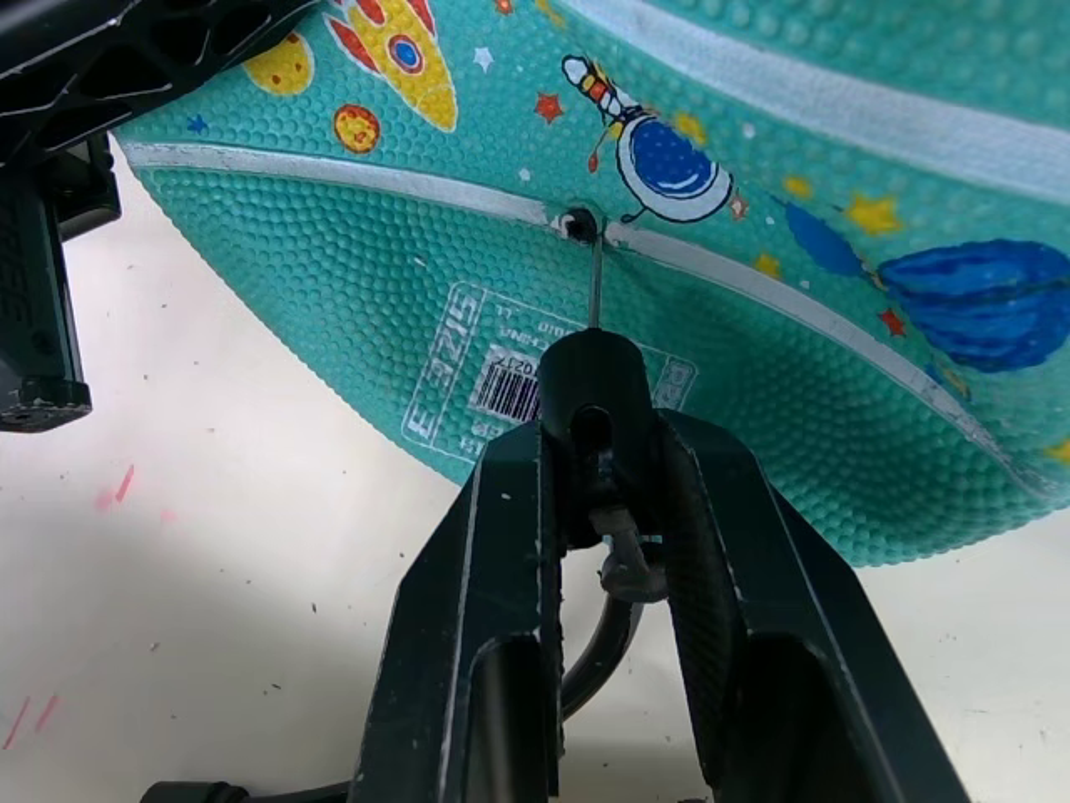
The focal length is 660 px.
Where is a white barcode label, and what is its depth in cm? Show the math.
Location: (507, 385)
Edges: (501, 416), (520, 353)
Apparent size = √((520 − 501)² + (416 − 353)²) = 66 px
Physical size ≈ 1.3 cm
Depth = focal length × physical size ÷ apparent size = 660 × 1.3 ÷ 66 = 13.0 cm
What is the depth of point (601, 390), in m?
0.092
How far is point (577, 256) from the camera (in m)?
0.118
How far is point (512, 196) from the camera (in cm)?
11.7
